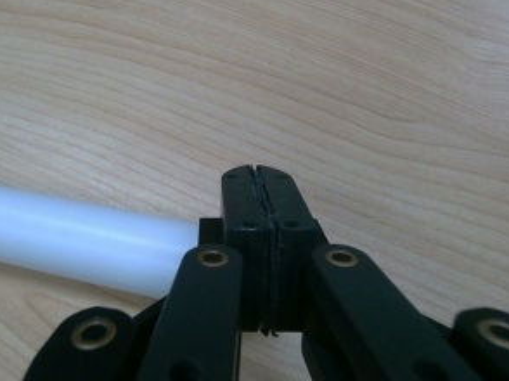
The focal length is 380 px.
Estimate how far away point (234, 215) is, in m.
0.080
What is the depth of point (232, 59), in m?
0.176
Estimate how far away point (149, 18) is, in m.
0.192
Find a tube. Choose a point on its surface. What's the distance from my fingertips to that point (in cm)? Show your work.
Where the fingertips would meet: at (250, 194), depth ≈ 11.2 cm
Tube: at (115, 248), depth ≈ 9.7 cm
Forward = object depth - fingertip depth = 9.7 - 11.2 = -1.5 cm
Right of the fingertips ≈ -3.6 cm
Down from the fingertips ≈ 1.3 cm
Distance = √(forward² + right² + down²) = √((-1.5)² + (-3.6)² + 1.3²) = 4.1 cm
